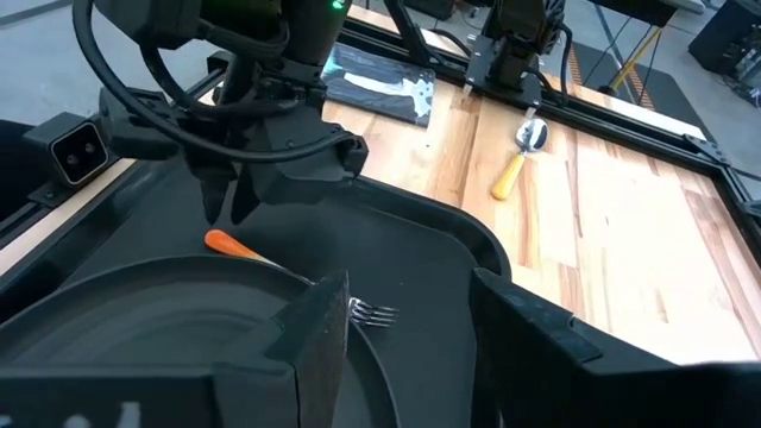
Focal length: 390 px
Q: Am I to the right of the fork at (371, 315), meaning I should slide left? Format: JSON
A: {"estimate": true}
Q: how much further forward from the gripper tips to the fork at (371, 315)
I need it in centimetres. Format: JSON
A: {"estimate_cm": 16.8}
